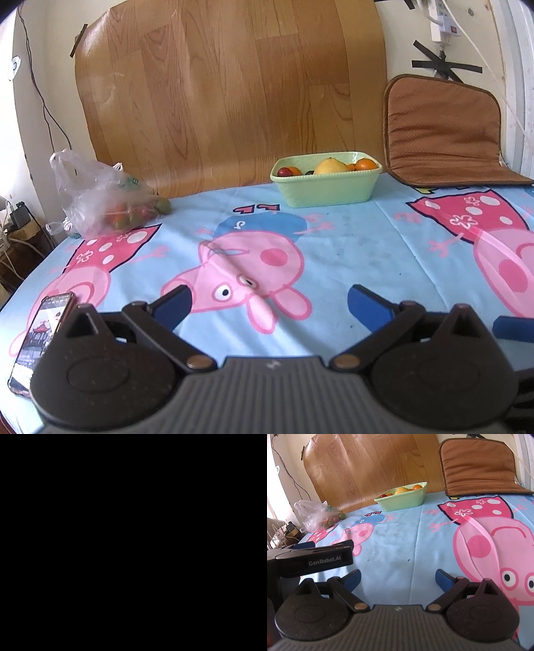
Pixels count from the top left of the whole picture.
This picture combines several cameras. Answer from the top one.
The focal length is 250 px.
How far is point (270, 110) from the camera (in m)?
0.48
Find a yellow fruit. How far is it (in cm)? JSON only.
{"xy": [329, 165], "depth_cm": 35.5}
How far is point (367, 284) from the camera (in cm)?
21.0
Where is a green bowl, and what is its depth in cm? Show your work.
Position in the image: (325, 190)
Endpoints: (275, 183), (379, 174)
Size in the image = √((379 − 275)² + (183 − 174)²) = 104 px
True size ≈ 15.1 cm
Distance = focal length × true size / size in the image = 250 × 15.1 / 104 = 36.3 cm
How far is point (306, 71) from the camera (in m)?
0.42
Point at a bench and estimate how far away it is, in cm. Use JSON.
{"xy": [367, 240], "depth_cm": 26.7}
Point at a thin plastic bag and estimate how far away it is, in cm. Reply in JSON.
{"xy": [99, 197], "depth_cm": 36.6}
